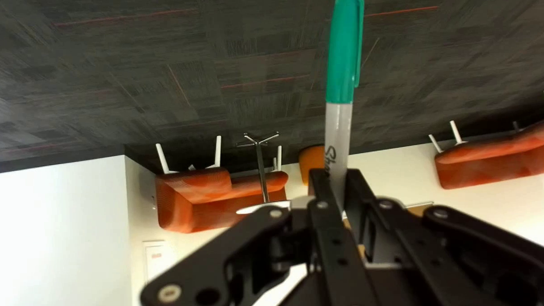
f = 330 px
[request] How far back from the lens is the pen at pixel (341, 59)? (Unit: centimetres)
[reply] 15
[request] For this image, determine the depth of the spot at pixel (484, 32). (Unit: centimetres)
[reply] 210
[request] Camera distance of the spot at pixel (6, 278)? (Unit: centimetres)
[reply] 264
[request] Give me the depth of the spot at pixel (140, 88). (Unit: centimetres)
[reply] 207
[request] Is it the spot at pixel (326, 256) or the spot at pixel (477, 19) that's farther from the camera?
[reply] spot at pixel (477, 19)
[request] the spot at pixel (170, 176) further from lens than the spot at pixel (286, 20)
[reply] Yep
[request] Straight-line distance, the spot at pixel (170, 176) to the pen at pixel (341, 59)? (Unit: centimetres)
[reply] 322
